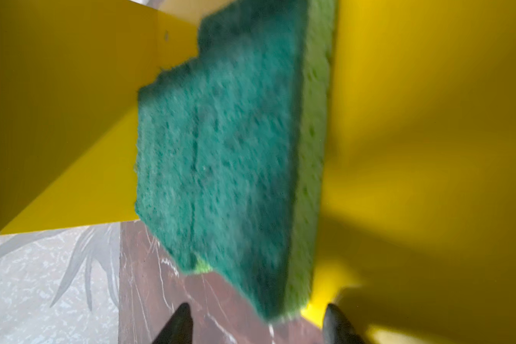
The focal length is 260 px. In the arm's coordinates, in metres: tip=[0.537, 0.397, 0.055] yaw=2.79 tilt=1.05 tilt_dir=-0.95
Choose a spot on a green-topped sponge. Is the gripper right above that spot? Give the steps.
Green-topped sponge: at (231, 114)
Going straight down, the gripper lands at: (263, 310)
Error right in the picture ≈ -0.017 m
Error up in the picture ≈ 0.072 m
Picture right, in the arm's axes = (cos(yaw), sin(yaw)) = (cos(2.79), sin(2.79)) = (-0.939, 0.344)
Picture up, in the arm's axes = (-sin(yaw), cos(yaw)) = (-0.344, -0.939)
Move = error right × picture right + error up × picture up = -0.017 × (-0.939, 0.344) + 0.072 × (-0.344, -0.939) = (-0.009, -0.073) m
New position = tip + move = (0.537, 0.397) + (-0.009, -0.073) = (0.528, 0.324) m
Length of the move = √((-0.009)² + (-0.073)²) = 0.074 m
Lined up (within 0.02 m)? 0.074 ≥ 0.02, so no
